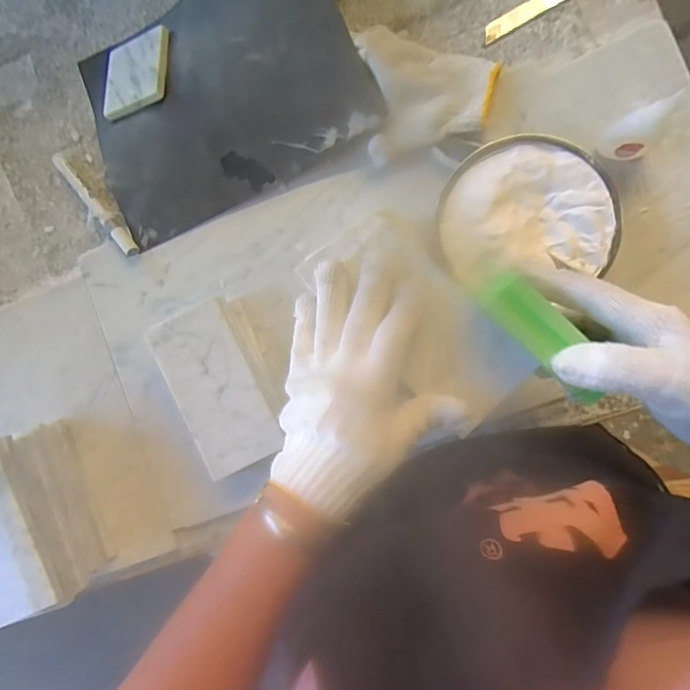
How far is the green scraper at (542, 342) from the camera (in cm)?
30.0
